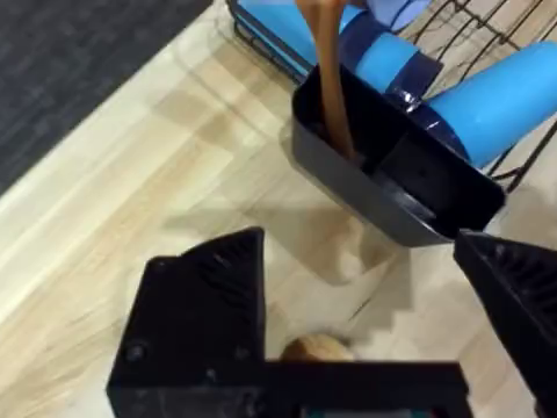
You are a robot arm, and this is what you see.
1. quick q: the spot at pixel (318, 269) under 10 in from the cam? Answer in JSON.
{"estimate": false}
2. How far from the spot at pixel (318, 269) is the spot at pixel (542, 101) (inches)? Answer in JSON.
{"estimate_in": 8.8}
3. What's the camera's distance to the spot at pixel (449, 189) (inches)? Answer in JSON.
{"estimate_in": 13.1}
